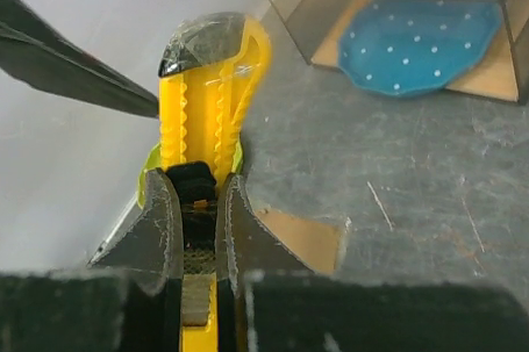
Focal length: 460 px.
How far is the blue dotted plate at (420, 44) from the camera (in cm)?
58.6
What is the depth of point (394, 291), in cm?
3.3
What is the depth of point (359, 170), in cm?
55.9
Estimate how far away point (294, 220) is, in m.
0.29
